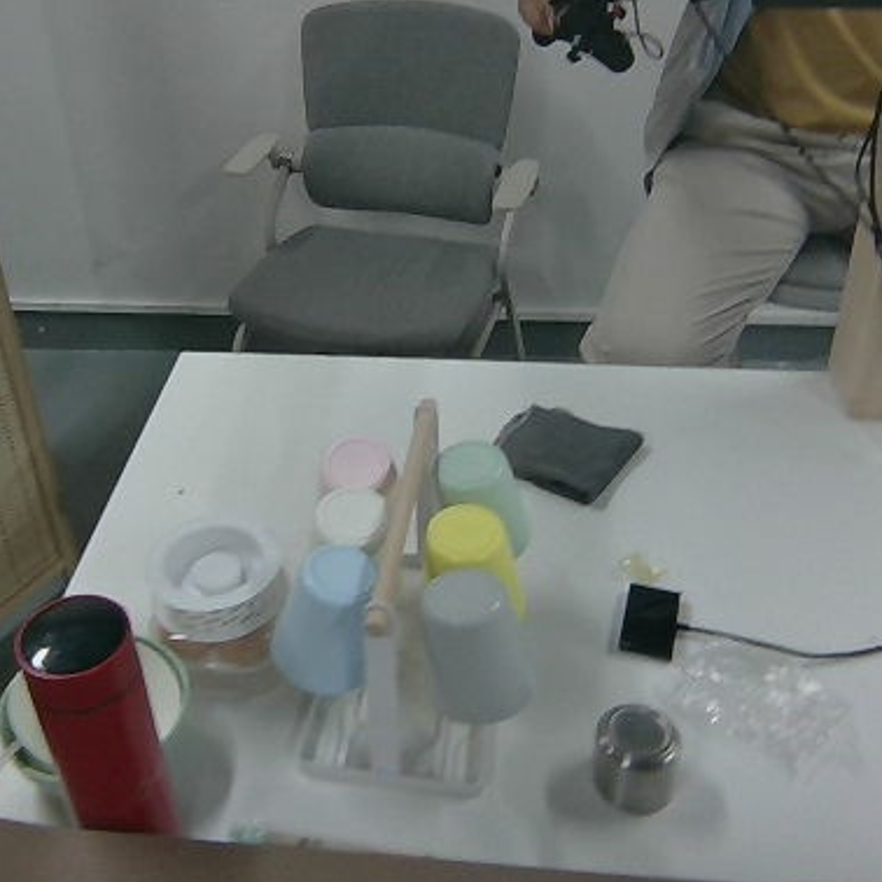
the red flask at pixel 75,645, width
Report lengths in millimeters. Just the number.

62

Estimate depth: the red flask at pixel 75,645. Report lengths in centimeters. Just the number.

64.9

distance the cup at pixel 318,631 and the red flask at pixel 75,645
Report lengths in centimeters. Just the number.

15.1

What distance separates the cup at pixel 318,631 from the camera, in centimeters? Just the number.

69.7

